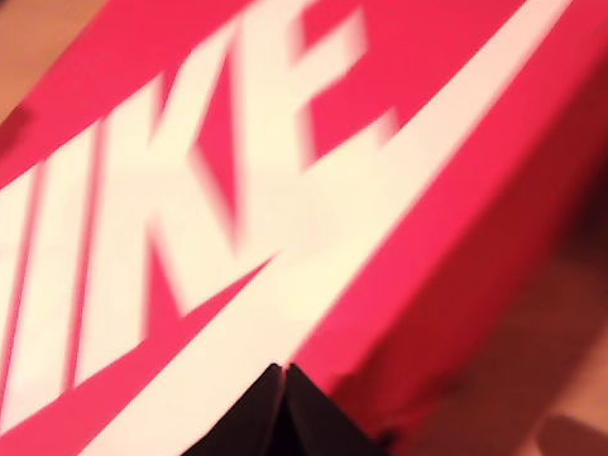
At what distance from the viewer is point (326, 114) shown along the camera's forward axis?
0.680 ft

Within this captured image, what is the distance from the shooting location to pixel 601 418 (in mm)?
224

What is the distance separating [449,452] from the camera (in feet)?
0.780

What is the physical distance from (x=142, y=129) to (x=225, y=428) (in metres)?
0.174

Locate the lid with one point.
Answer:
(180,207)

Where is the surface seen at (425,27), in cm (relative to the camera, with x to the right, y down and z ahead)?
(4.1, -6.8, 20.2)

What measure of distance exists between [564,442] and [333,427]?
16.6 cm

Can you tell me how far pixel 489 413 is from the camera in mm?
240

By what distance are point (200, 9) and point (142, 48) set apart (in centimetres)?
3.1

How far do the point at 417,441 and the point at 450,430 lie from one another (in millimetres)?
15

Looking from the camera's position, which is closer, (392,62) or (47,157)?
(392,62)

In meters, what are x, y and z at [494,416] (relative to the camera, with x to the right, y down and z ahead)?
(0.078, 0.078, 0.238)

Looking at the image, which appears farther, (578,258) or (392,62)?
(578,258)

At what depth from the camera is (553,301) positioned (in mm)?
252

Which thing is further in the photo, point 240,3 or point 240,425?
point 240,3

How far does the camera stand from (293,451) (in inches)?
4.15

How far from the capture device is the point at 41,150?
260 millimetres

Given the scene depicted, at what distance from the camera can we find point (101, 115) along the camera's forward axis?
254 mm
